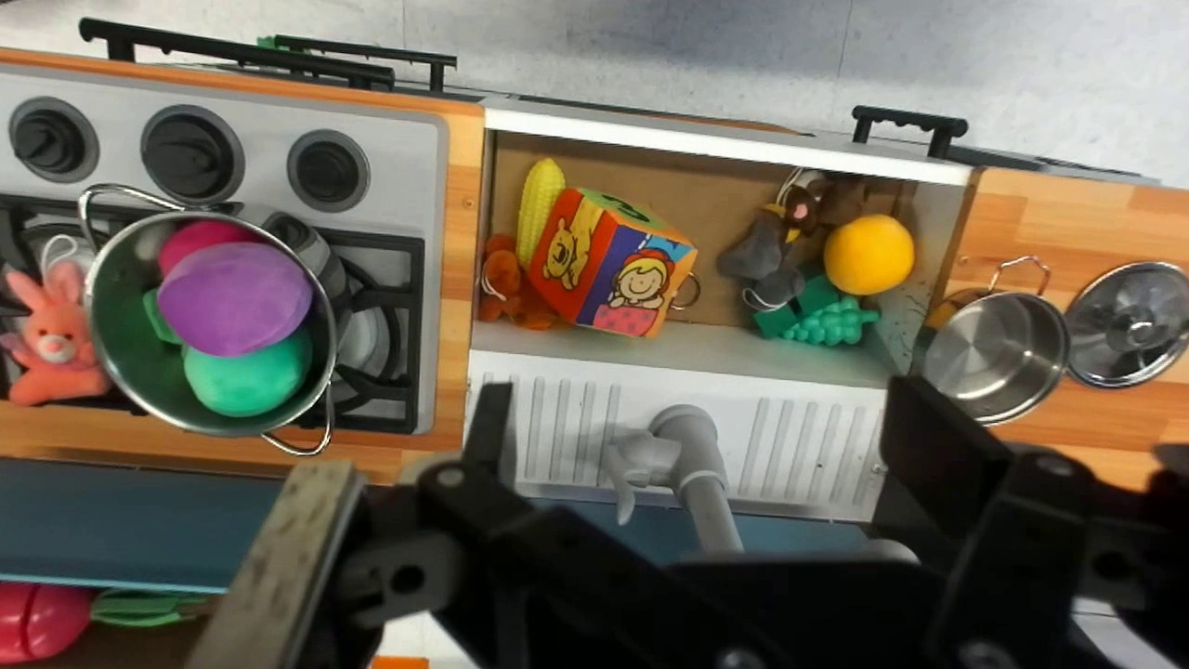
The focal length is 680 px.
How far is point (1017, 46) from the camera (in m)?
0.97
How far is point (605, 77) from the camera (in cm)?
95.1
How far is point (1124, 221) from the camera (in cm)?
47.2
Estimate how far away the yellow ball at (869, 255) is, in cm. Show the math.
Real span ≈ 5.9 cm
Edges: (861, 216), (877, 293)
Apparent span = √((877 - 861)² + (293 - 216)²) = 79 px
Depth = focal length × real span / apparent span = 680 × 5.9 / 79 = 50.8 cm
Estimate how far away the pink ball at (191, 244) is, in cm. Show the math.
Real span ≈ 5.4 cm
Edges: (158, 256), (239, 227)
Apparent span = √((239 - 158)² + (256 - 227)²) = 86 px
Depth = focal length × real span / apparent span = 680 × 5.4 / 86 = 42.7 cm
